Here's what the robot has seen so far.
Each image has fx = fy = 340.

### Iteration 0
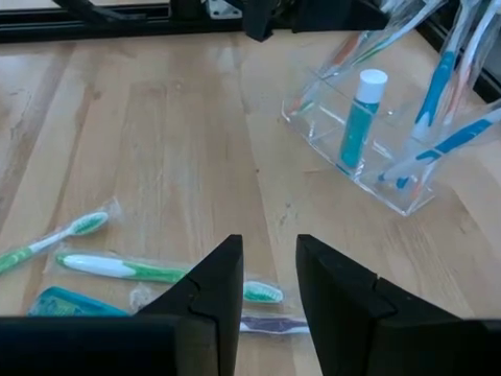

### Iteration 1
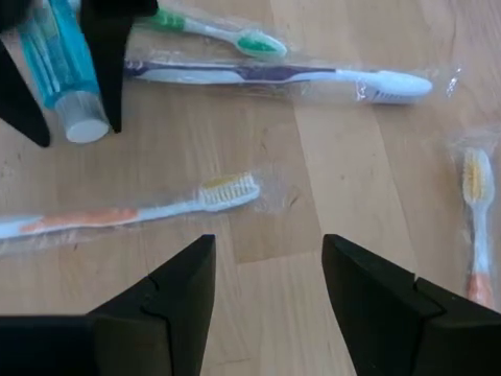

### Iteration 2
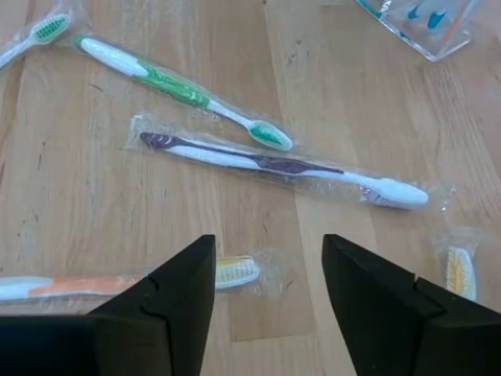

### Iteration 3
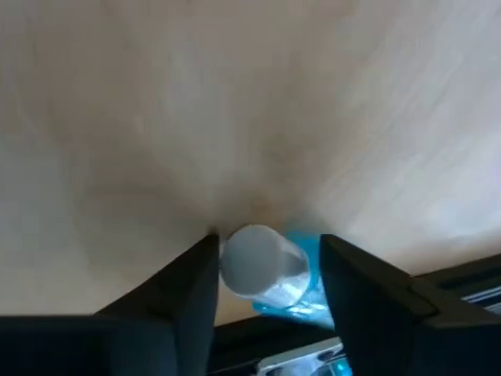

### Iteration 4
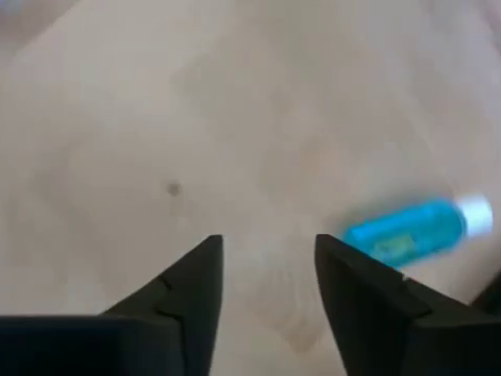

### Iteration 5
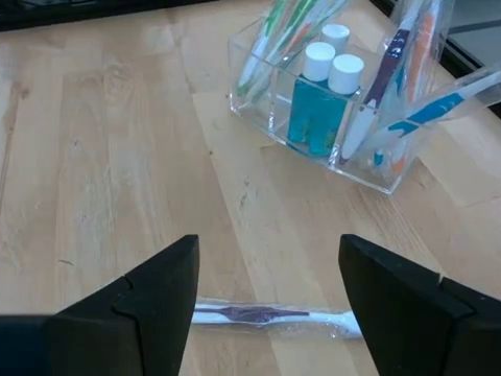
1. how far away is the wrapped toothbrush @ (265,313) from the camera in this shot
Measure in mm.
The depth is 220 millimeters.
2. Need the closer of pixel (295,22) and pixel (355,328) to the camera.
The closer one is pixel (355,328).
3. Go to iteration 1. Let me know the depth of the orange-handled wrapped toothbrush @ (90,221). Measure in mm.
The camera is 176 millimeters from the orange-handled wrapped toothbrush @ (90,221).
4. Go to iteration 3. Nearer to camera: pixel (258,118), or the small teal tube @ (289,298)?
The nearer one is pixel (258,118).
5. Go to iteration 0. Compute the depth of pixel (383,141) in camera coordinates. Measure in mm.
I'd estimate 374 millimeters.
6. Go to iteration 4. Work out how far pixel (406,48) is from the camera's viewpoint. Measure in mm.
Close to 201 millimeters.
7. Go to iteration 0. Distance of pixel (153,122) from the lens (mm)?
Maybe 382 millimeters.
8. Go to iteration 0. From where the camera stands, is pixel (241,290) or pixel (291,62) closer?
Pixel (241,290) is nearer.
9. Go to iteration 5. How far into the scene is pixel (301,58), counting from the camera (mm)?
Approximately 275 millimeters.
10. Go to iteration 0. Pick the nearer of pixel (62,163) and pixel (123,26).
The closer one is pixel (62,163).
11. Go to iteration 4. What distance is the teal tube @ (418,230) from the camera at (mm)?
The camera is 210 millimeters from the teal tube @ (418,230).
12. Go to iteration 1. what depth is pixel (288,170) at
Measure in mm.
Approximately 188 millimeters.
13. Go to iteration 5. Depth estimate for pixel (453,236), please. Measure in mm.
Around 271 millimeters.
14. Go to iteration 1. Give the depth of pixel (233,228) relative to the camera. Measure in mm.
Roughly 179 millimeters from the viewpoint.
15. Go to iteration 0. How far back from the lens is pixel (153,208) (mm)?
The camera is 305 millimeters from pixel (153,208).
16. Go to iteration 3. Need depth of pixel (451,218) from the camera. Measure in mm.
Around 165 millimeters.
